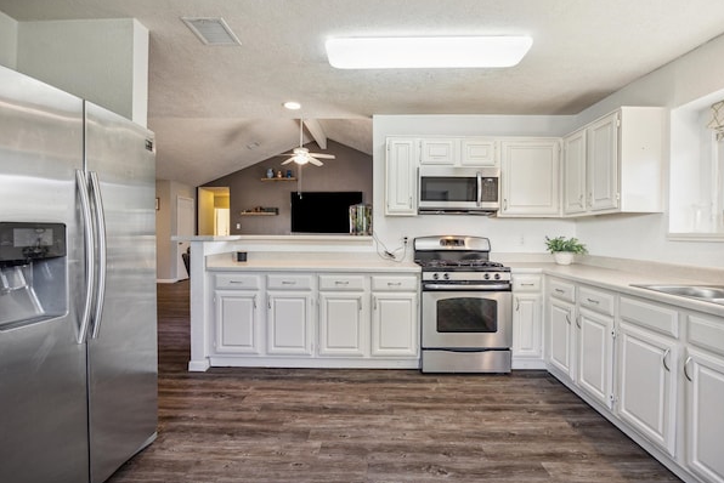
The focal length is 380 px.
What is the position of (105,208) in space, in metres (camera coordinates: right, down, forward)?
(-1.11, -0.15, 1.64)

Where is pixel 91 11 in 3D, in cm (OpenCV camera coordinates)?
(-142, -121, 198)

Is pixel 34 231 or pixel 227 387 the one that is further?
pixel 227 387

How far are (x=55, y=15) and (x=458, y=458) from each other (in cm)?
317

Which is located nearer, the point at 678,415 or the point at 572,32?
the point at 678,415

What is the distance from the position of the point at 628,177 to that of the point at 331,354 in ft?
8.49

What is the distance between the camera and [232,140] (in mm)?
7423

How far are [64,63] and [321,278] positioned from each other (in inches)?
82.8

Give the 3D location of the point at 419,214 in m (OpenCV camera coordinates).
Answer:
(0.55, -0.26, 3.58)

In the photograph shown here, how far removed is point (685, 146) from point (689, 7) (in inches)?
38.6

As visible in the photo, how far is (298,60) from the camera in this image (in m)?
2.52

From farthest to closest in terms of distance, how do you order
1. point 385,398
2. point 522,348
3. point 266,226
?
1. point 266,226
2. point 522,348
3. point 385,398

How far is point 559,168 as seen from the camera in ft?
11.1

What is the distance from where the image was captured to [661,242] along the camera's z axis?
2.60 metres

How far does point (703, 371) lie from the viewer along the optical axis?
62.5 inches

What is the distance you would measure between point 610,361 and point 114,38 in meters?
3.36

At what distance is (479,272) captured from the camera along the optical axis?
3064mm

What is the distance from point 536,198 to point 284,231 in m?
6.73

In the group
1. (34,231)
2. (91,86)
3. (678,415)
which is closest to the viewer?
(34,231)

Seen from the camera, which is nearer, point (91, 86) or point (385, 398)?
point (91, 86)

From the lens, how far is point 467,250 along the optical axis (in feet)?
11.9

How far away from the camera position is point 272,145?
843 centimetres

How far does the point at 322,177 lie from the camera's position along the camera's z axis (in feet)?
29.2
